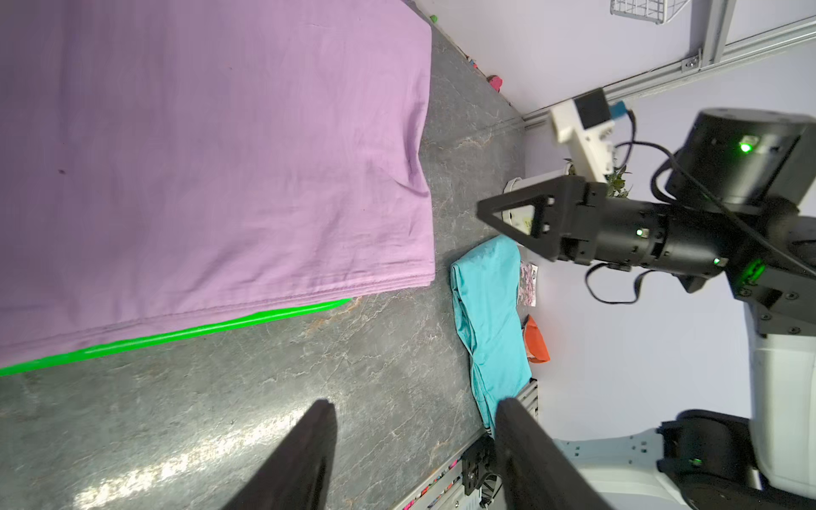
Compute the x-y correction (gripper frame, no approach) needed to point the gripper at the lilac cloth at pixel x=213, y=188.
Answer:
left by 11.2cm, up by 4.4cm
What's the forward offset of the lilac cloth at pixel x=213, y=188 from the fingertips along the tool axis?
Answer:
approx. 10.0cm
